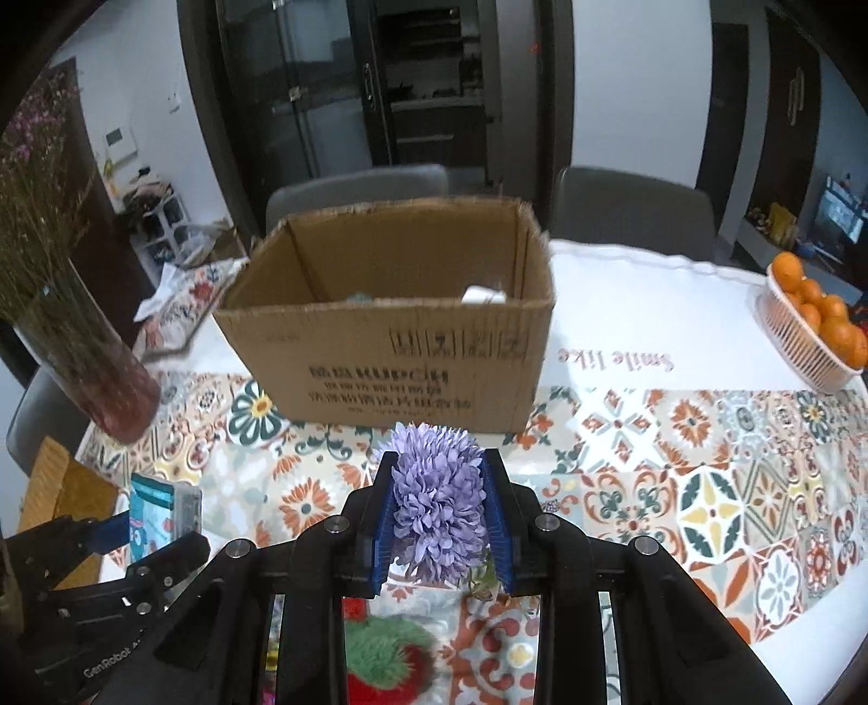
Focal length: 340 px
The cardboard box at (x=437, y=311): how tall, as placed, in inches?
5.9 inches
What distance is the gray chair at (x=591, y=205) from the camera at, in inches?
19.3 inches
